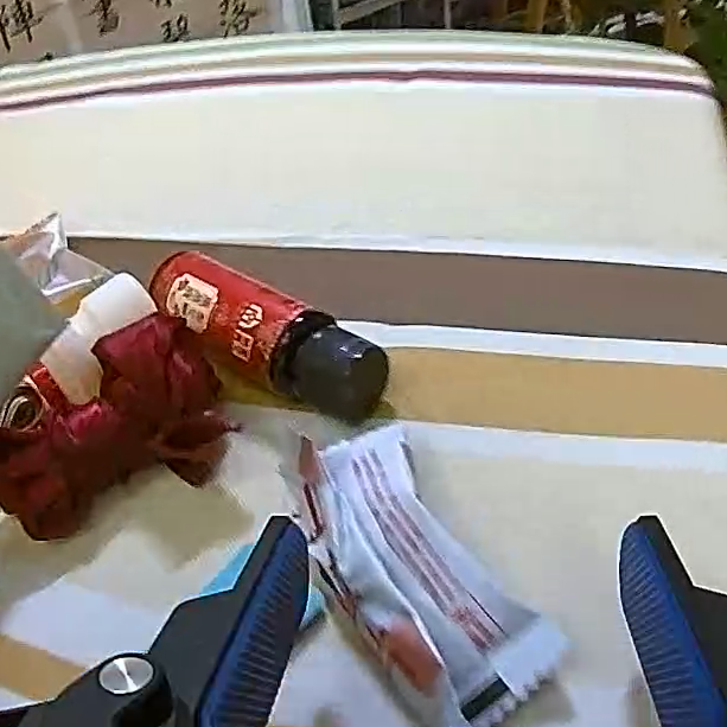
Operator: gripper aperture needed for the black cap? Tell me briefly.
Robot: I'd estimate 0.02 m.
